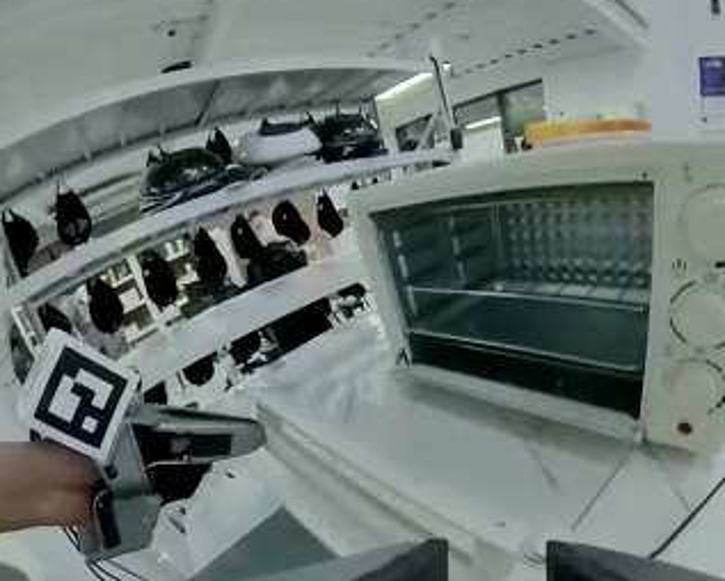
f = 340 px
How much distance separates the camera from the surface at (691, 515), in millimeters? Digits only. 144
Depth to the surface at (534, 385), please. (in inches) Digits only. 13.4
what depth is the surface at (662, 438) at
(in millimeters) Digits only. 193
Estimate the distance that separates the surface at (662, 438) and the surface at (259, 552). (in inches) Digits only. 61.8
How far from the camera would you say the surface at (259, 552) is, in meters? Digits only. 1.235
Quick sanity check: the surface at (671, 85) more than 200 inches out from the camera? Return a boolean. False
